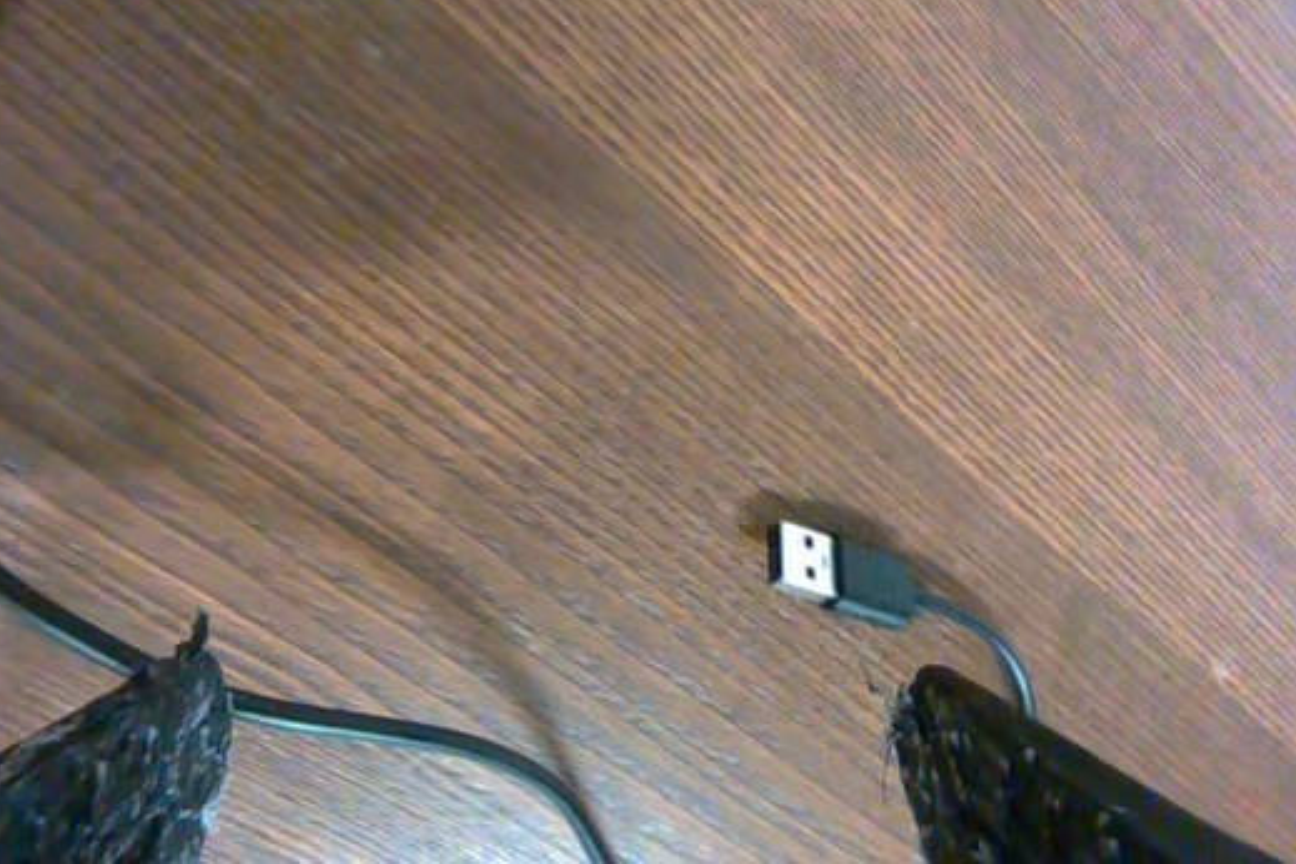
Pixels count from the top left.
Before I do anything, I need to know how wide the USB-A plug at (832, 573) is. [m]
roughly 0.012 metres
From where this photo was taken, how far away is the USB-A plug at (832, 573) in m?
roughly 0.152 metres
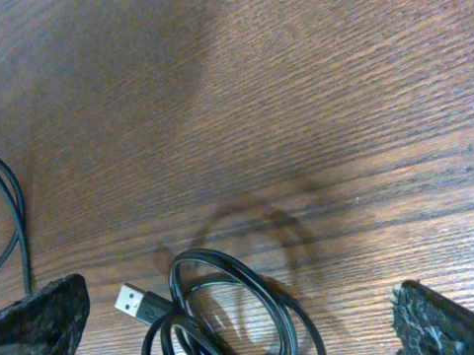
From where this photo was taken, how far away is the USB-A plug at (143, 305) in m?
roughly 0.151 metres
